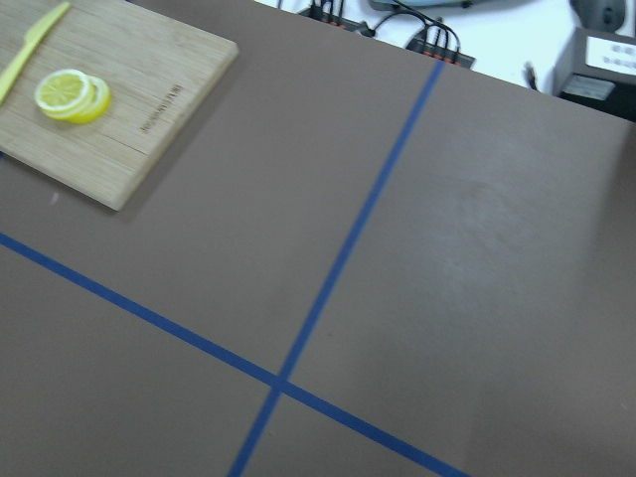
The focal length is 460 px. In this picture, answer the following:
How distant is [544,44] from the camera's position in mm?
659

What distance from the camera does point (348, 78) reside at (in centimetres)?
52.6

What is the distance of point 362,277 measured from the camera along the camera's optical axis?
1.407ft

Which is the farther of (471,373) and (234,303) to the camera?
(234,303)

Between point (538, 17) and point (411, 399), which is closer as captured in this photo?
point (411, 399)

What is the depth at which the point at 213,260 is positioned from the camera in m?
0.44

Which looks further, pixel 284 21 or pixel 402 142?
pixel 284 21

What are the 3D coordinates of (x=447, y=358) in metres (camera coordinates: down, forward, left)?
(0.104, 0.396, -0.111)

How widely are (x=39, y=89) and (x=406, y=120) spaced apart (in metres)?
0.40

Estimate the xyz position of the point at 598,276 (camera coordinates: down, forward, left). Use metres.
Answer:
(0.036, 0.420, -0.256)

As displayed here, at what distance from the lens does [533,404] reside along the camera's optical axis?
0.38 m

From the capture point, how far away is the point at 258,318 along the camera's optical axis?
0.42 metres

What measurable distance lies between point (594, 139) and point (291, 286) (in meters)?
0.35

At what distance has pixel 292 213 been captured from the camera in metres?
0.46

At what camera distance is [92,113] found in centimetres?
49.1

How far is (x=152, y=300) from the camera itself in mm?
429

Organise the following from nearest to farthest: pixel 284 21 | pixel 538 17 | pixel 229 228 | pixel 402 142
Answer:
pixel 229 228
pixel 402 142
pixel 284 21
pixel 538 17

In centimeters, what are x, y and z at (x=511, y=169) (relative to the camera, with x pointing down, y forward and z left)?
(-6.9, 46.9, -19.6)

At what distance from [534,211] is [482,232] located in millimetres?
57

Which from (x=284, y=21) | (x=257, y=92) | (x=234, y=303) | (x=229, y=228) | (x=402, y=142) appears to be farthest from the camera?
(x=284, y=21)

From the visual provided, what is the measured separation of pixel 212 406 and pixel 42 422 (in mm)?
146

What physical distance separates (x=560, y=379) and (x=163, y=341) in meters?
0.34

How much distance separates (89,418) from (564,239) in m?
0.46
